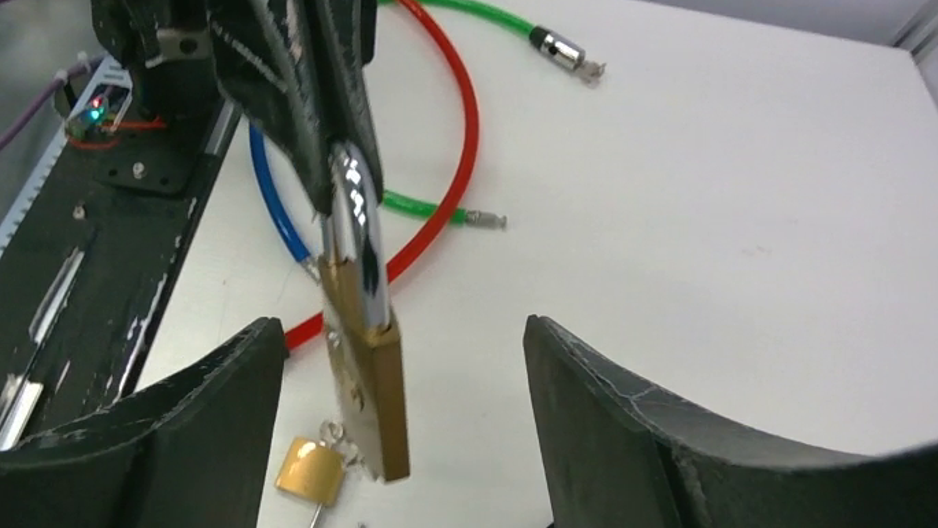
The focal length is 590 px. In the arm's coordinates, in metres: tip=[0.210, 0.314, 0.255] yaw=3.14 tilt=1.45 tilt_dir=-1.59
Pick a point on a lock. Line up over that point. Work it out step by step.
Lock: pixel (310, 475)
Spot straight below the gripper: (396, 356)
Error right in the image ≈ -0.026 m
Error up in the image ≈ 0.016 m, after correcting for the viewing angle (in raw pixels, the point is below the landing spot)
Image right, in the arm's axes = (cos(yaw), sin(yaw)) = (cos(3.14), sin(3.14)) = (-1.000, 0.002)
Image up, in the arm's axes = (-sin(yaw), cos(yaw)) = (-0.002, -1.000)
Move = error right * image right + error up * image up = -0.026 * (-1.000, 0.002) + 0.016 * (-0.002, -1.000) = (0.026, -0.016) m
Target = tip + move = (0.210, 0.314) + (0.026, -0.016) = (0.236, 0.298) m
Length of the move = sqrt(0.026^2 + (-0.016)^2) = 0.031 m
Lined up before moving (within 0.02 m)? 0.031 >= 0.02, so no
